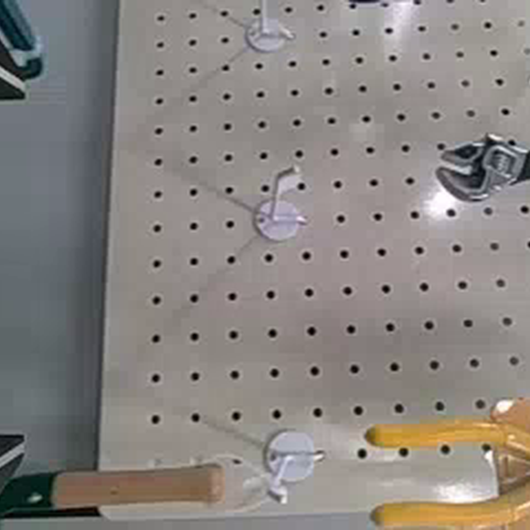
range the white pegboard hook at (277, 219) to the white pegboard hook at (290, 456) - 7 inches
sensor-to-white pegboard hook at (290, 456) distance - 13 inches
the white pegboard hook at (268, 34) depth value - 16 inches
